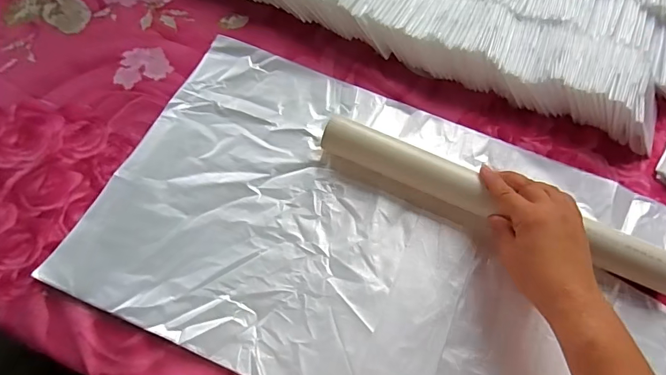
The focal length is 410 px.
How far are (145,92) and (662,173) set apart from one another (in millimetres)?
568

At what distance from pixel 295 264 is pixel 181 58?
0.914 feet

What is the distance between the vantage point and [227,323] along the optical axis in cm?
36.9

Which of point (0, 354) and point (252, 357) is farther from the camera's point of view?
point (0, 354)

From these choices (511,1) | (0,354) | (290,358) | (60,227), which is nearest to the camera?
(290,358)

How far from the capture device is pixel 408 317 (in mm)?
369

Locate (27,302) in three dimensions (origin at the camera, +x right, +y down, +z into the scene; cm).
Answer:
(-26.7, 10.1, 38.6)

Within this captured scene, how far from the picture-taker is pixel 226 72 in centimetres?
47.2

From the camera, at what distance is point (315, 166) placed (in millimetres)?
429

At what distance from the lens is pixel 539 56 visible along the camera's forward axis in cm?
42.8

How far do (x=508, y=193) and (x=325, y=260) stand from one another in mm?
176

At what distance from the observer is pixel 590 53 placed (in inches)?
16.75

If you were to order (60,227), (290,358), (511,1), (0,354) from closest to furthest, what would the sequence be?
(290,358) → (60,227) → (511,1) → (0,354)

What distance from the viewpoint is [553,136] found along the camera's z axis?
1.445 ft

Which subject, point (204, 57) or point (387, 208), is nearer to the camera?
point (387, 208)

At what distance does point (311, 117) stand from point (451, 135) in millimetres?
152

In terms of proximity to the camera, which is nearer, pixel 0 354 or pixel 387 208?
pixel 387 208

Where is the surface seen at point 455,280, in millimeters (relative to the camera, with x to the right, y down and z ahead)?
(115, 87, 380)

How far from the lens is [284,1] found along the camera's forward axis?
1.618 ft

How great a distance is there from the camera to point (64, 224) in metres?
0.406

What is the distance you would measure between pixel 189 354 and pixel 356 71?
1.103ft

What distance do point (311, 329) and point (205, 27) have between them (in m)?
0.370

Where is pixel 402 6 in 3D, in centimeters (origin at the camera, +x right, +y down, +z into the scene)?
(7.9, -20.6, 45.9)
